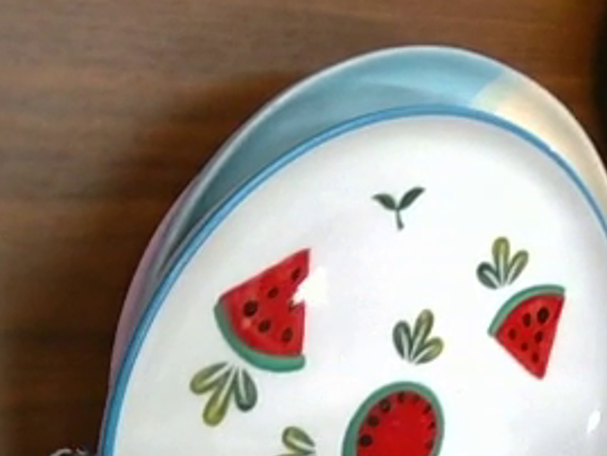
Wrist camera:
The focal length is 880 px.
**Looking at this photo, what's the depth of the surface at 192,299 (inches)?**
About 9.3 in from the camera.

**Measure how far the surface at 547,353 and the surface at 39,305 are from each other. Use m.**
It's about 0.175 m.

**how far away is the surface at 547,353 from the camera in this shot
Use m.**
I'd say 0.315 m.

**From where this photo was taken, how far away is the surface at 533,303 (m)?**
It's 0.308 m away.

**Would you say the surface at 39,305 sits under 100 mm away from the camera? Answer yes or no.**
No.

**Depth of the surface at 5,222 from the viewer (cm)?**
It's roughly 25.8 cm from the lens.

